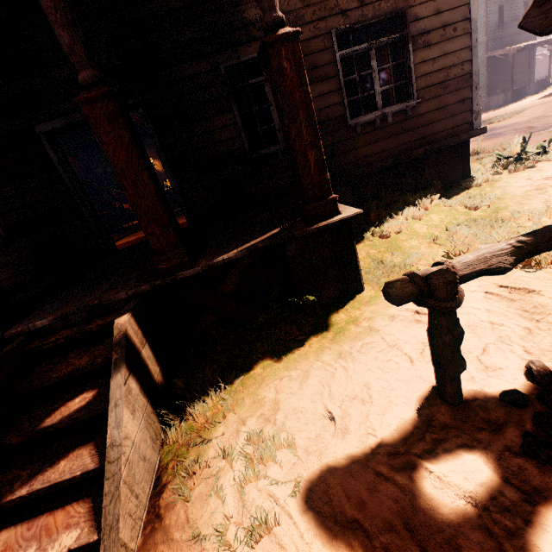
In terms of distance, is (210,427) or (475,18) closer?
(210,427)

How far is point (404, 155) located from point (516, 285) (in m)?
3.92

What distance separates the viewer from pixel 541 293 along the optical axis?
2395 mm

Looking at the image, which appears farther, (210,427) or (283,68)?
(283,68)

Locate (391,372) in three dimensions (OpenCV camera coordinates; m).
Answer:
(0.89, 0.74, 2.13)

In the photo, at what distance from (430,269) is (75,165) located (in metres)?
18.7

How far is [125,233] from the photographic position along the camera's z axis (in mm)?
9375

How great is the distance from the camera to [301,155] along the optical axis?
8.91 ft

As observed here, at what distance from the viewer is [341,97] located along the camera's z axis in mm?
5102

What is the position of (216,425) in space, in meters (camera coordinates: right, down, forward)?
(-0.47, 1.17, 2.17)

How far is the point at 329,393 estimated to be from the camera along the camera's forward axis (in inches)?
83.4

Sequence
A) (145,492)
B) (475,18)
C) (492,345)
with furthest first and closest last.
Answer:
(475,18) → (492,345) → (145,492)

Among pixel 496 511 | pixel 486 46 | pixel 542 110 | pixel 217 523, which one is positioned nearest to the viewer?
pixel 496 511

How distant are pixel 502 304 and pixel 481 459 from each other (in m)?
1.53

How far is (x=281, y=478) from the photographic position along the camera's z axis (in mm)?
1673

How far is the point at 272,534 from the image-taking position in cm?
144

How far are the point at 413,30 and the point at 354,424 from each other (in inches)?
256

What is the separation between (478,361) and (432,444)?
2.51 ft

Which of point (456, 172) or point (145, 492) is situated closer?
point (145, 492)

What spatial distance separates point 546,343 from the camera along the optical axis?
194 cm

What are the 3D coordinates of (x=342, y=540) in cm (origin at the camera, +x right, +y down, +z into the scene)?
(32, 126, 132)

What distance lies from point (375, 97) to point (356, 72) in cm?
56

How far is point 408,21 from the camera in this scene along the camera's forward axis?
484 centimetres
